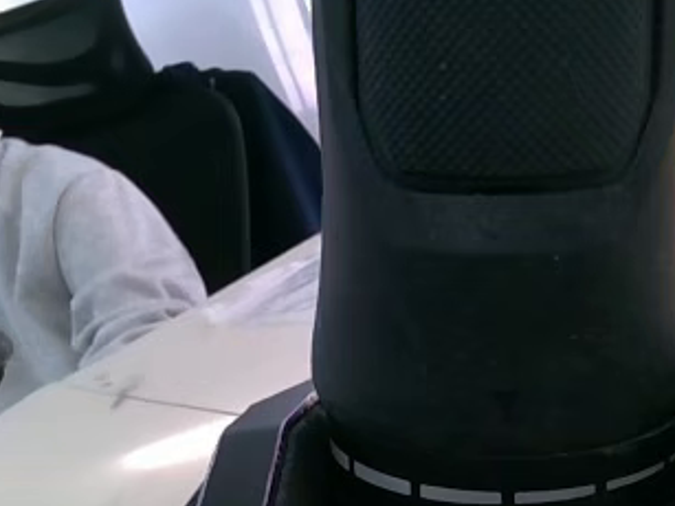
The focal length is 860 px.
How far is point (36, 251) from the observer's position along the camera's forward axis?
3.009 ft

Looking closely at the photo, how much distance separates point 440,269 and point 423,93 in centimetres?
1.4

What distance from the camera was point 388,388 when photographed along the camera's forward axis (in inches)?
2.96

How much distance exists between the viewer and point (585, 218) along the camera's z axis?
0.226 feet

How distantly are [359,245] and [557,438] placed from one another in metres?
0.024

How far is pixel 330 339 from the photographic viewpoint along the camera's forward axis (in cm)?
8.1

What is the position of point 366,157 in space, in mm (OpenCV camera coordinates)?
(2, -8, 72)

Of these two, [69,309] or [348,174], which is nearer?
[348,174]

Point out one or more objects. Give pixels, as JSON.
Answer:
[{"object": "dark office chair", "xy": [108, 82]}]

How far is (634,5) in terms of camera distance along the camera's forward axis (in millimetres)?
66

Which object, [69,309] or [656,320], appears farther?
[69,309]

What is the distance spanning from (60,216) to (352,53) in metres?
0.900

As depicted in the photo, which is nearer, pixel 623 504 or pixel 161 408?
pixel 623 504

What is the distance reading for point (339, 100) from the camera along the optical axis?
73 mm

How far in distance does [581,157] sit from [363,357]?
0.026 m

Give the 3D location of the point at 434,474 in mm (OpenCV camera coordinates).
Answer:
(9, 20, 75)

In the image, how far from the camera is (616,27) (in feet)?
0.216

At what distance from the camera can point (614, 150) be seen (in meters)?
0.068
